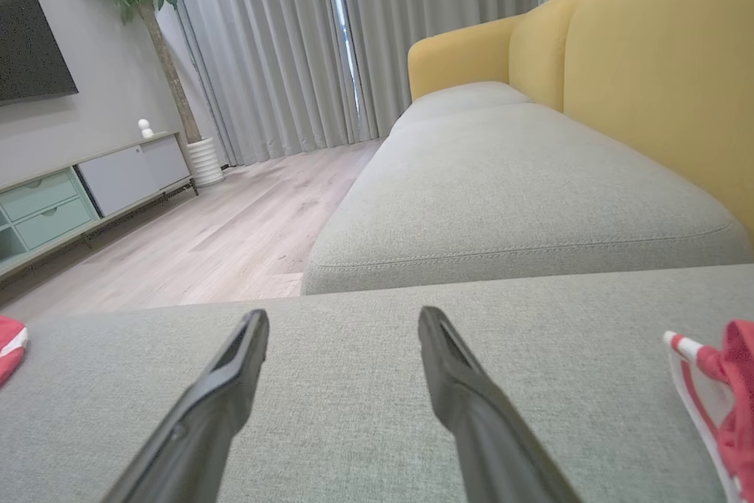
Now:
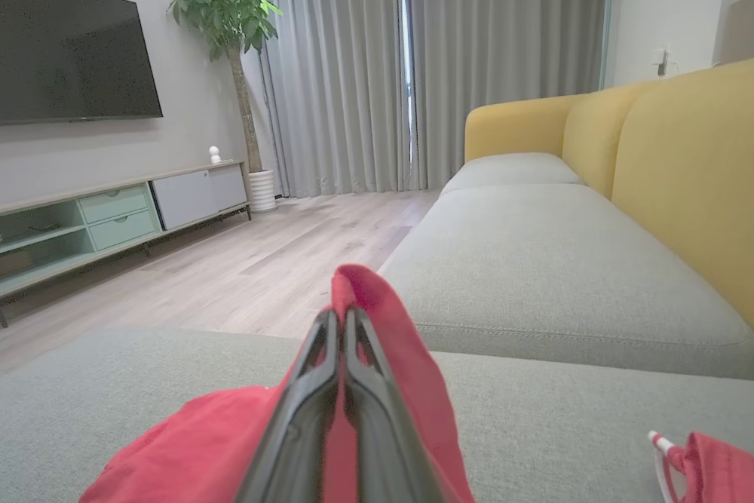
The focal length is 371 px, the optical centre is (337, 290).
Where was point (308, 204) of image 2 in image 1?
[258, 170]
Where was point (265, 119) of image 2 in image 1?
[195, 84]
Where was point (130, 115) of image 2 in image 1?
[40, 95]
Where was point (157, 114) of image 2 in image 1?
[72, 90]
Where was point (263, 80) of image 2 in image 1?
[186, 39]
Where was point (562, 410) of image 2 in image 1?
[541, 328]
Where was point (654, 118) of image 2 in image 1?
[600, 13]
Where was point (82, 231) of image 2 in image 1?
[8, 231]
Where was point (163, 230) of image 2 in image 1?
[101, 217]
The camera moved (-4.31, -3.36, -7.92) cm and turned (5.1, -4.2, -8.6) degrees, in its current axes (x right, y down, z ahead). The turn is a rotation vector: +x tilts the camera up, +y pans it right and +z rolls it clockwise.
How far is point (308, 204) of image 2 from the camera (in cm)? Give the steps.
Same point in image 1: (258, 170)
Lens distortion: small
With the camera's turn undone = (258, 170) rotated by (-5.1, 4.2, 8.6) degrees = (303, 199)
Shift in x = 303 - 308 = -5 px, too small to triangulate
Depth ~ 347.9 cm
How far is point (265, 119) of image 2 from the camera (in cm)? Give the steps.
Same point in image 1: (195, 84)
Lens distortion: small
With the camera's turn undone = (195, 84) rotated by (-5.1, 4.2, 8.6) degrees = (258, 114)
Shift in x = 258 - 265 = -7 px, too small to triangulate
Depth ~ 369.6 cm
